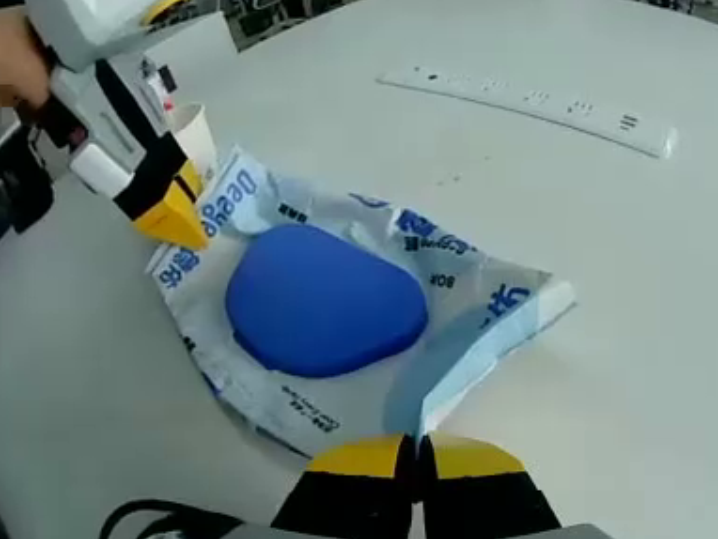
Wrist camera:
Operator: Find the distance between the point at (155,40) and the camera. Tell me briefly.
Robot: 182.4 cm from the camera.
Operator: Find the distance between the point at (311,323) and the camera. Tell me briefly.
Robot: 18.6 cm from the camera.
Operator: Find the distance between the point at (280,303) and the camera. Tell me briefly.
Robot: 19.8 cm from the camera.
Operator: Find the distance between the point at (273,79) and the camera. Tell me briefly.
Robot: 51.0 cm from the camera.
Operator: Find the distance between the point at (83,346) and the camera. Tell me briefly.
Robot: 25.2 cm from the camera.
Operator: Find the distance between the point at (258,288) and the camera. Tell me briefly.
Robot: 20.8 cm from the camera.
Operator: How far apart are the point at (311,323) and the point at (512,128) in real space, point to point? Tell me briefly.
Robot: About 22.6 cm, straight-line.
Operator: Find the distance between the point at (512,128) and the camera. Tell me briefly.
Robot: That's 28.9 cm.
